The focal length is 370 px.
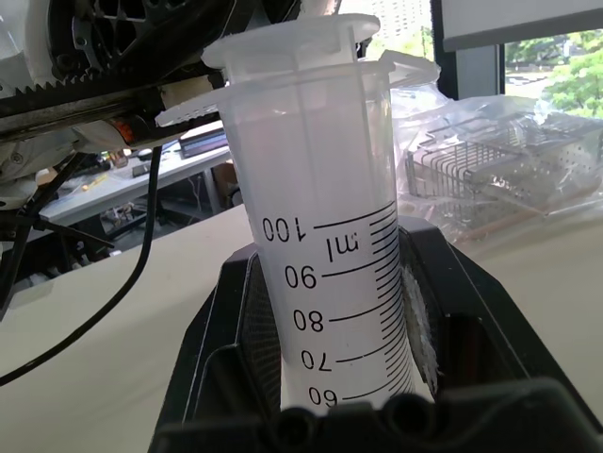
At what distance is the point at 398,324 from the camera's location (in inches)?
3.34

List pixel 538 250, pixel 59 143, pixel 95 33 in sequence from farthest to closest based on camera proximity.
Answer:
pixel 538 250
pixel 59 143
pixel 95 33

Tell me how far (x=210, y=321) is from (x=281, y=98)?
0.042 meters

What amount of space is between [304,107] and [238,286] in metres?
0.037

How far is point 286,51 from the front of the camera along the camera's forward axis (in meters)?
0.068

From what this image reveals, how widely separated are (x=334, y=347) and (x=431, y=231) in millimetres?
32

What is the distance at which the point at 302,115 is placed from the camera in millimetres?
67

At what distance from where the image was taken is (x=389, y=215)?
77 millimetres

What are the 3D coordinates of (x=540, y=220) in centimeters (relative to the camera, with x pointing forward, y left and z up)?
(36.4, -24.1, 0.5)

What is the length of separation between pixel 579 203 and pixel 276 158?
0.415 meters

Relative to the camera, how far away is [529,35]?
1.549 feet

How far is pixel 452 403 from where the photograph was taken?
61 millimetres

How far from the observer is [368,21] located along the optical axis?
71mm

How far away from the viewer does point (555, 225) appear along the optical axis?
366 millimetres

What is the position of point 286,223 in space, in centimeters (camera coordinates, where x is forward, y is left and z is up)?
(7.3, 0.2, 0.0)

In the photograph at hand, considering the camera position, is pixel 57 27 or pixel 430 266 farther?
pixel 57 27

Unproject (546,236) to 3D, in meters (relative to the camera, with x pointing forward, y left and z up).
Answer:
(0.366, -0.248, -0.011)

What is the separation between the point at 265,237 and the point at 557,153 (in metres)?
0.396

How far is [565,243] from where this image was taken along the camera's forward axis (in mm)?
368

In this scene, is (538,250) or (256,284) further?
(538,250)

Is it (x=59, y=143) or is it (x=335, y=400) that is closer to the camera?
(x=335, y=400)

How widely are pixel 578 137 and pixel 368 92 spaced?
0.374 meters

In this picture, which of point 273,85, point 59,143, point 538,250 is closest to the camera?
point 273,85
